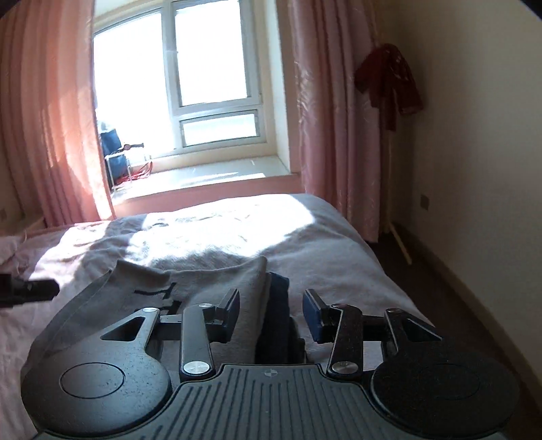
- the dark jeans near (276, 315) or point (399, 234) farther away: point (399, 234)
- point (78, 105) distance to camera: 1.07m
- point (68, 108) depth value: 1.07m
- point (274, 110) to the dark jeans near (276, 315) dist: 2.06m
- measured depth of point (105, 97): 1.70m
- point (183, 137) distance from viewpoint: 2.13m
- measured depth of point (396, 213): 1.71m
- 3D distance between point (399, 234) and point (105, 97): 2.76m
